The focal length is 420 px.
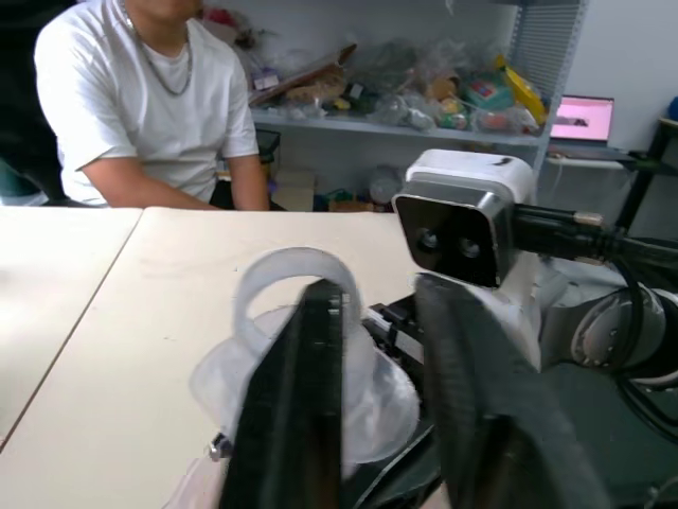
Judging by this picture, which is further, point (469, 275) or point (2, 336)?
point (2, 336)

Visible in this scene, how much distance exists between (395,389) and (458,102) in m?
1.568

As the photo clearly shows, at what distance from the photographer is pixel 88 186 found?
2.669 ft

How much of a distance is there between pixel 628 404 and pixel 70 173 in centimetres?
93.3

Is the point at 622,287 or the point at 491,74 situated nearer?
the point at 622,287

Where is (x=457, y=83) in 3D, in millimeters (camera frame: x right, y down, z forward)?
(440, -651, 1552)

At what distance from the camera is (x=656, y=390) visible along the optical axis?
280mm

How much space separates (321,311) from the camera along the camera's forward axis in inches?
3.33

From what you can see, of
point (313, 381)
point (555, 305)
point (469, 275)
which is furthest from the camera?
point (555, 305)

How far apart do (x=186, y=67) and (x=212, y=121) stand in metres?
0.116

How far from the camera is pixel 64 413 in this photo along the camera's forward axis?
287 mm

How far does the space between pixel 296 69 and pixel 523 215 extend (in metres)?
1.598

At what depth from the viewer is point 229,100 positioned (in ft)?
3.004

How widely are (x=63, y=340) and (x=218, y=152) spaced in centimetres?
70.5

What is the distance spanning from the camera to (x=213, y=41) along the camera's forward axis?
0.893m

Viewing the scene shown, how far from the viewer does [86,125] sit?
740 mm

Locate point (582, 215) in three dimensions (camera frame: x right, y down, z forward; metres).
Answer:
(0.080, -0.014, 0.137)

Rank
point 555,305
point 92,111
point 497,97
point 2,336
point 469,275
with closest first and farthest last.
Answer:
point 469,275 < point 555,305 < point 2,336 < point 92,111 < point 497,97

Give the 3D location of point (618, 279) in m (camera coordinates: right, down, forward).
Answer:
(0.164, 0.013, 0.242)

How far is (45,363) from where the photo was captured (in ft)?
1.060

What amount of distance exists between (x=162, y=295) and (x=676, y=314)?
0.415 m

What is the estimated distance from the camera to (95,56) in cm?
74.8

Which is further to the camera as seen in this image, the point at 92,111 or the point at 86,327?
the point at 92,111
